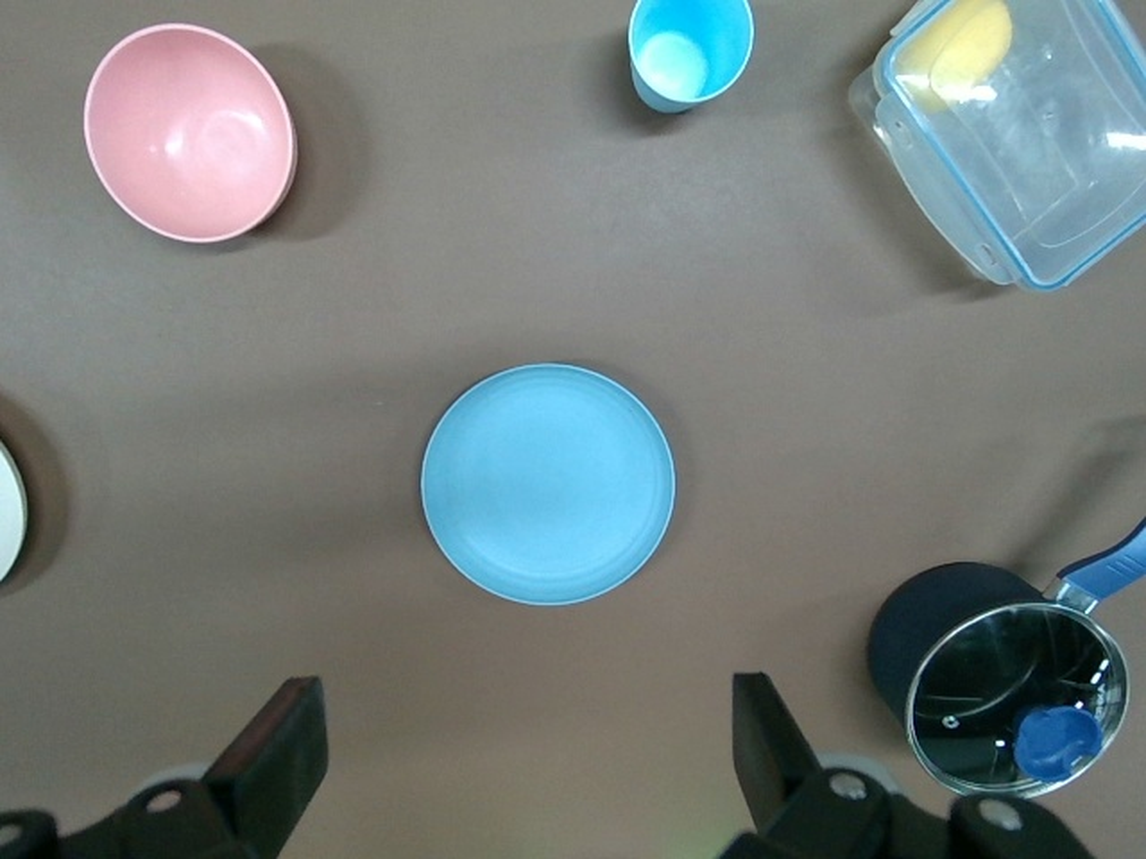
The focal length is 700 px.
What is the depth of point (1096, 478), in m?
0.576
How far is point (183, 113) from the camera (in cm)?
49.0
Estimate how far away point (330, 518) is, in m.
0.575
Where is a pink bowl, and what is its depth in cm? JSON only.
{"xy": [188, 131], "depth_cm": 49.6}
